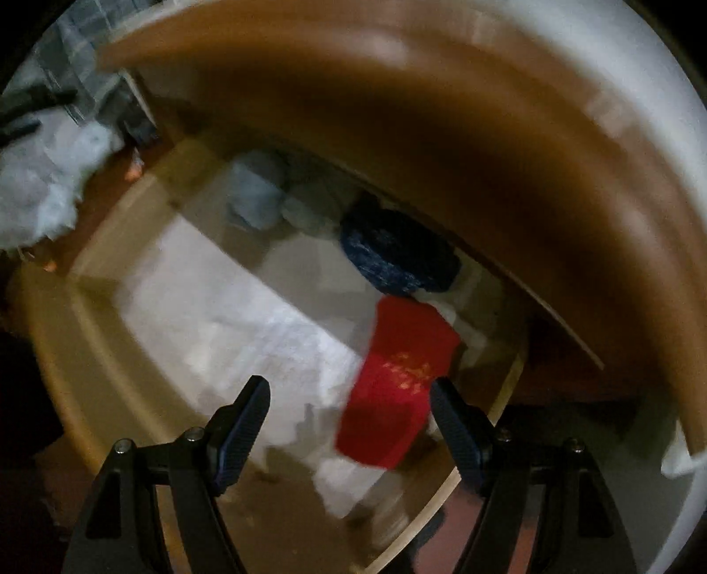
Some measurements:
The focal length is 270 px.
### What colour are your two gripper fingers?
Your gripper fingers are black.

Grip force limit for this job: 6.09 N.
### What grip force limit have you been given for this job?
The grip force limit for this job is 6.09 N.

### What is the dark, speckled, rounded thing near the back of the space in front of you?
A dark blue bundle, perhaps fabric

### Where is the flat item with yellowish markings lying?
Inside an open wooden drawer

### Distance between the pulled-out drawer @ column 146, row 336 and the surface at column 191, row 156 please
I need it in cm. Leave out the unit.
19.3

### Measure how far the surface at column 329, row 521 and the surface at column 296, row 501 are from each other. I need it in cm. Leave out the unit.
3.3

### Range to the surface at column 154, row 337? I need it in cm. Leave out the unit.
20.7

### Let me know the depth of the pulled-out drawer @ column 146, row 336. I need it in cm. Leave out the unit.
20.6

